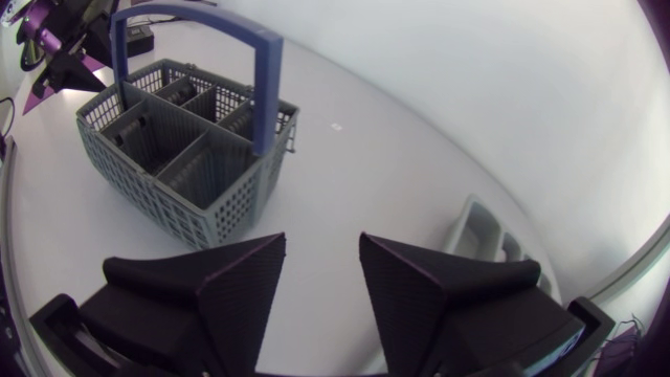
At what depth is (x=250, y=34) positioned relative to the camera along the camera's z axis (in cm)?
12.0

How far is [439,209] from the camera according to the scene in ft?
1.232

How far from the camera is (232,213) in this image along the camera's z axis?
0.623ft

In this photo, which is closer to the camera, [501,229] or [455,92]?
[501,229]

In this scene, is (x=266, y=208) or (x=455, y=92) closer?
(x=266, y=208)

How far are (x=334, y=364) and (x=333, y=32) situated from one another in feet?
2.520

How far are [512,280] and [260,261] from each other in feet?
0.238

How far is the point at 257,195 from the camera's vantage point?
21.7cm

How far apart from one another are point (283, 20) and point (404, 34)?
440 mm

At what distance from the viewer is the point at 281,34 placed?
738mm

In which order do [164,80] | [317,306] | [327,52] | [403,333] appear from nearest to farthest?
[403,333] → [317,306] → [164,80] → [327,52]

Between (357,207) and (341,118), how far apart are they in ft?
0.688

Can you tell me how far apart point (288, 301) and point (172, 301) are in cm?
21.3

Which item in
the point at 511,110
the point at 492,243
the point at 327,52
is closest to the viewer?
the point at 492,243

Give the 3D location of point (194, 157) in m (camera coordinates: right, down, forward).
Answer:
(-0.122, -0.018, 0.198)

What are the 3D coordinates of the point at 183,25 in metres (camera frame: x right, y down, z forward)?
(-0.538, -0.572, 0.650)

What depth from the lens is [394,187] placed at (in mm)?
378

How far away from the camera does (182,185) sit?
0.186 m

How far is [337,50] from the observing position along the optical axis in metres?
0.654

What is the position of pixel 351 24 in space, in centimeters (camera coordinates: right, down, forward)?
(7.4, -43.8, 58.5)

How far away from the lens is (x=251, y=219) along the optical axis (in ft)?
0.803

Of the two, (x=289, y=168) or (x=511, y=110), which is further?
(x=511, y=110)

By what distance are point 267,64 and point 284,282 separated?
20.6 centimetres
